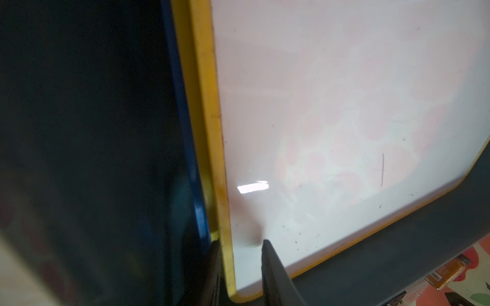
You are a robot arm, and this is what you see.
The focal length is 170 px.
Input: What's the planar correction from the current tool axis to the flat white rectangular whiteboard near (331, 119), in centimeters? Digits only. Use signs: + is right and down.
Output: [4.0, -6.5]
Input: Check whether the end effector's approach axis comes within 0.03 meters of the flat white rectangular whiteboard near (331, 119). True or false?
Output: False
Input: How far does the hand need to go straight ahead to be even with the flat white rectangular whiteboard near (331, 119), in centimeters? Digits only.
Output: 1.3
